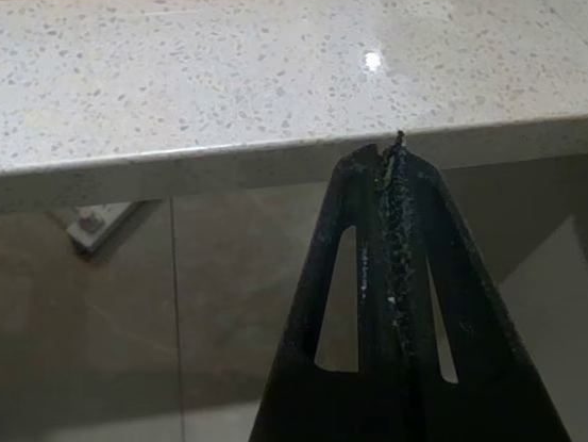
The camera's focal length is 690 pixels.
What's the distance from my viewpoint to the spot at pixel (191,426)?
~110.1 cm
Compare the spot at pixel (569,314) with the spot at pixel (168,318): which one is closer to the camera?
the spot at pixel (569,314)
Could you work out the distance between the spot at pixel (231,324) and the spot at pixel (183,173)?
~88.9 cm
